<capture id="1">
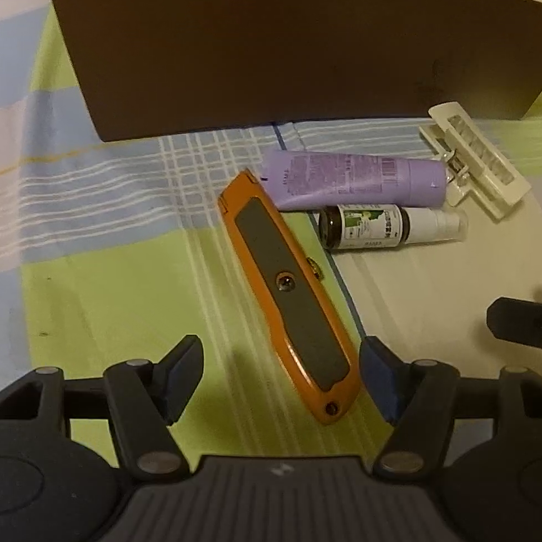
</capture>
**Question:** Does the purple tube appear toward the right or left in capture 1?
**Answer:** right

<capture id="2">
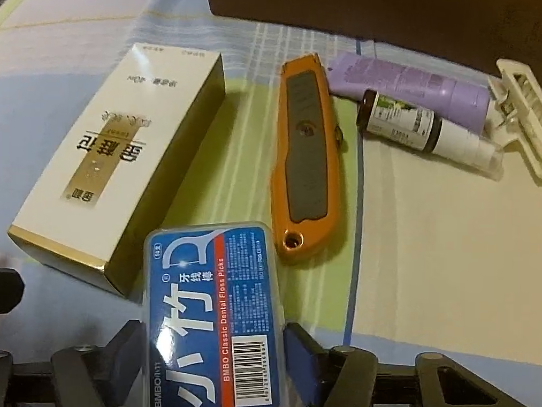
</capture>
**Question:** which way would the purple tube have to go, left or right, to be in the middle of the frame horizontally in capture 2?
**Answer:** left

